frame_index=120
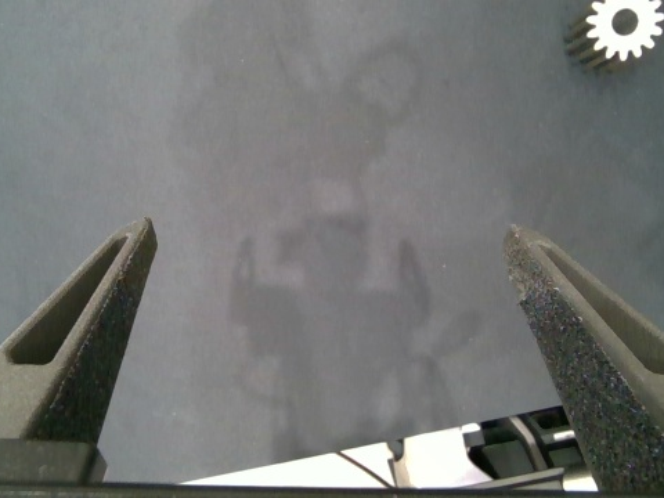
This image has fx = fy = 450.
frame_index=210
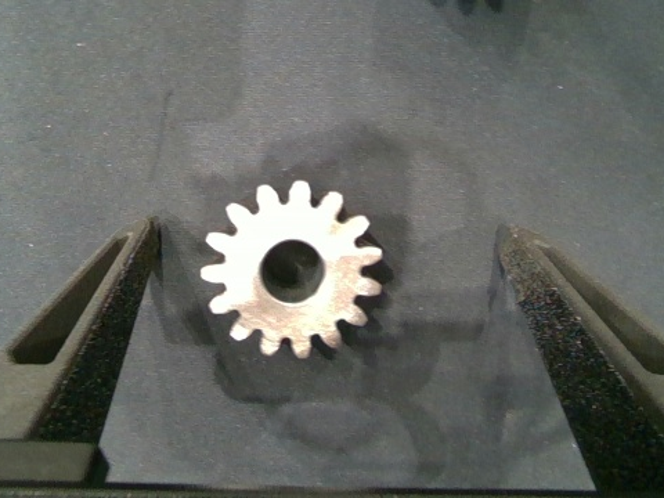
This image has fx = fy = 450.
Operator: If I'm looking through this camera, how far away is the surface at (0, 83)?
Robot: Roughly 115 mm.
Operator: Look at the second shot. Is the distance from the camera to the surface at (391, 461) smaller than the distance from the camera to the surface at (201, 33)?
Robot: No.
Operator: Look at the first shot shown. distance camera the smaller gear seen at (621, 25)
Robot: Roughly 283 mm.
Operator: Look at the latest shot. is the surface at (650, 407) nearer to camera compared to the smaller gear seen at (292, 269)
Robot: Yes.
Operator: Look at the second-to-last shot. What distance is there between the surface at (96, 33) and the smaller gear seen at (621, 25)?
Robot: Roughly 331 mm.
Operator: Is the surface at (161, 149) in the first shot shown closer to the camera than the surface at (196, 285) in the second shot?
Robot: No.
